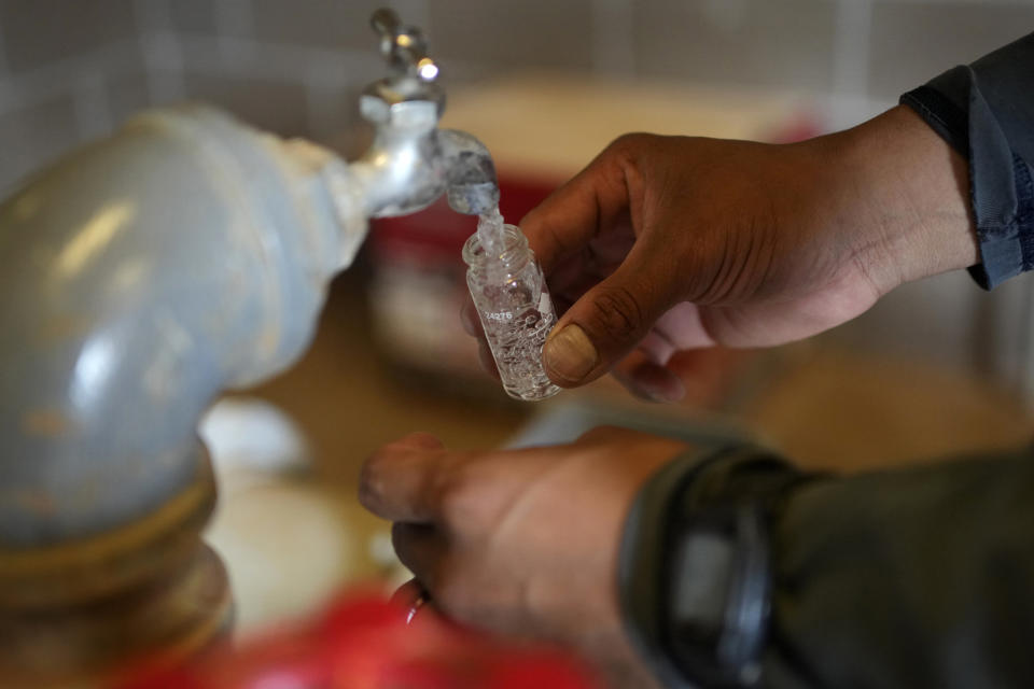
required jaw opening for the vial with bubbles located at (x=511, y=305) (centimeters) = 2.5
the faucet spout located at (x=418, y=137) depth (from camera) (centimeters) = 50.6
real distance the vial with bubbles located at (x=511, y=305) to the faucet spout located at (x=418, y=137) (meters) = 0.082
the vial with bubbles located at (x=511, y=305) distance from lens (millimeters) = 563
